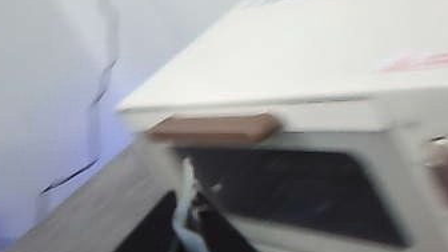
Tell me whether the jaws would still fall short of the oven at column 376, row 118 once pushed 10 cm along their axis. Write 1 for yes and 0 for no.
1
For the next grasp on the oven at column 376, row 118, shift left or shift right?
Right.
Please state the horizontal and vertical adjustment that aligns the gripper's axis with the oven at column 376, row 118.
Right by 10.9 cm / down by 6.8 cm.
